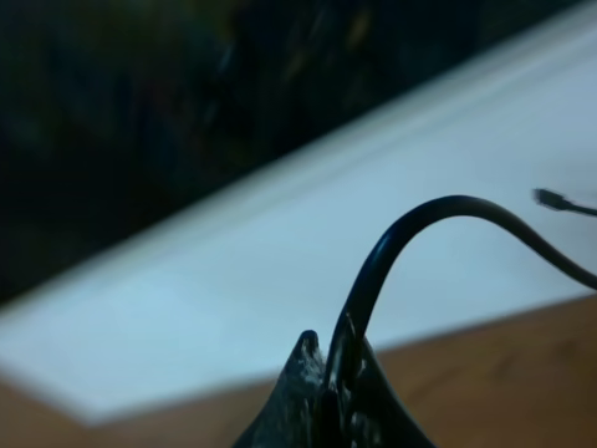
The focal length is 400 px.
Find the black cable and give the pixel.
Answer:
(452,205)

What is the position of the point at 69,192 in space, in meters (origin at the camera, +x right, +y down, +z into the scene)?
(-1.027, -0.143, 1.871)

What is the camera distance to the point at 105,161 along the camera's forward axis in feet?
5.73

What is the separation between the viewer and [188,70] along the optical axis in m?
1.47

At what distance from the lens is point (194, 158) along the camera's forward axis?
1.65 m

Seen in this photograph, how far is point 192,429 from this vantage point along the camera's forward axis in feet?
2.84

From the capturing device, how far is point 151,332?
0.81m

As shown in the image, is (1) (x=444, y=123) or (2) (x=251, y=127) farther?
(2) (x=251, y=127)

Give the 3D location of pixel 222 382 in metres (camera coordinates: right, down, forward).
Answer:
(-0.166, 0.347, 0.895)

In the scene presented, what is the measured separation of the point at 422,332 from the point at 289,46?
3.450 feet

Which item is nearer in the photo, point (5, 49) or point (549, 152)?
point (549, 152)

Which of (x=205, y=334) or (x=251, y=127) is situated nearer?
(x=205, y=334)

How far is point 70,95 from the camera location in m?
1.62

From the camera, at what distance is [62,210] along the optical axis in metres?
1.94

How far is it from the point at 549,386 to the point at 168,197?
1.59m

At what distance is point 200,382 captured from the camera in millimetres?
910

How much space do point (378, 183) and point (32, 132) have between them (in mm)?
1762

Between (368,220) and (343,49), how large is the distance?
0.91m
